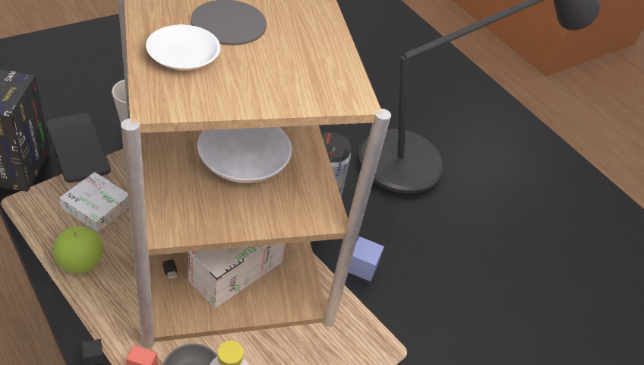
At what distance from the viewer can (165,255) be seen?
106.2cm

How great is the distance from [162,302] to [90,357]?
0.421 feet

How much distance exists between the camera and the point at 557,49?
8.737ft

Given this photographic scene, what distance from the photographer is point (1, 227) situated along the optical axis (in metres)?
1.893

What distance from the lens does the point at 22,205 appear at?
1.105 metres

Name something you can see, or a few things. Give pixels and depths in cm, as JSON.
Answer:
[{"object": "block", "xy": [93, 352], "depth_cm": 92.2}, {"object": "box", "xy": [95, 201], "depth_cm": 109.7}]

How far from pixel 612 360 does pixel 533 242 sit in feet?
0.774

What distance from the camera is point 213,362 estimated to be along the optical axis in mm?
835

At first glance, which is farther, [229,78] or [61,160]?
[61,160]

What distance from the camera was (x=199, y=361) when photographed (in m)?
0.956

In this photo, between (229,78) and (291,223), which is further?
(291,223)

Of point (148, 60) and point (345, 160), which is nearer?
point (148, 60)

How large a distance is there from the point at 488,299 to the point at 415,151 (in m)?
0.323

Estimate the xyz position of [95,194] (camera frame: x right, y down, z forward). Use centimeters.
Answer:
(-36.2, 1.9, 110.8)

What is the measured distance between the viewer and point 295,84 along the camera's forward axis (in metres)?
0.755

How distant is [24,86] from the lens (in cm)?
105.5

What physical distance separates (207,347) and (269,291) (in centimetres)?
13.5

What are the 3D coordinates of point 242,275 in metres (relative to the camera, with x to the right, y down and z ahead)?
(-0.116, 0.135, 1.009)
